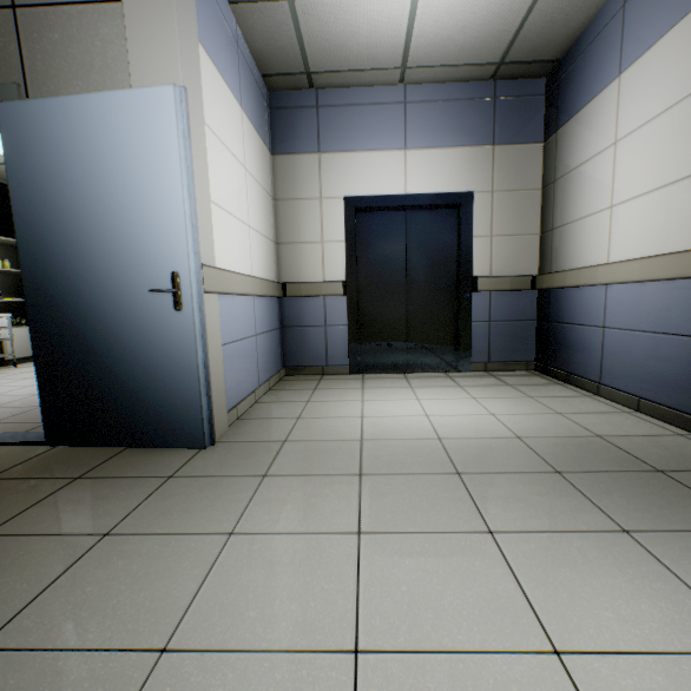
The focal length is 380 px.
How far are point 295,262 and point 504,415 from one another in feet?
9.72

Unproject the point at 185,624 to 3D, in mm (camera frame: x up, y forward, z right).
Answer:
(-782, 1043, -446)

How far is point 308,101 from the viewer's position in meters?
4.40

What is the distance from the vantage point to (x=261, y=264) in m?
3.87

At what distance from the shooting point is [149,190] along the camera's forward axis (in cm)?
214

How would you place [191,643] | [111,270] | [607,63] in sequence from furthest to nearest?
[607,63]
[111,270]
[191,643]

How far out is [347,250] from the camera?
4.52m

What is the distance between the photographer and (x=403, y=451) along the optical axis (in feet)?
7.28

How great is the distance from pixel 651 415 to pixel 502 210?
2738mm

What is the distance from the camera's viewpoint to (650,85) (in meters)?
2.69

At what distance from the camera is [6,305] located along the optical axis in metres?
6.99

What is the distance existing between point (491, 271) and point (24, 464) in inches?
179

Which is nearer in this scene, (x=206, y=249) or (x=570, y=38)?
(x=206, y=249)

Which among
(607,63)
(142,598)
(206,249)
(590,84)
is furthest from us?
(590,84)

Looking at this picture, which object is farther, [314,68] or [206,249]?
[314,68]

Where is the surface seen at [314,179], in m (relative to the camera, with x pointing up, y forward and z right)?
(1.93, 4.48, -0.36)

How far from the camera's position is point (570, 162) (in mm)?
3748

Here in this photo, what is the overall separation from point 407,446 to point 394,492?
577 mm

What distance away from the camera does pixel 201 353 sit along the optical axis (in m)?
2.25

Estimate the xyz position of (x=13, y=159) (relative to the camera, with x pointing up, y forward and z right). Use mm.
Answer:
(1061, 2234, -1901)

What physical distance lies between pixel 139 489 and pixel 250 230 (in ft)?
8.05

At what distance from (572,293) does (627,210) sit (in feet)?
3.14

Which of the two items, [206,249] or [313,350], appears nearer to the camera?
[206,249]
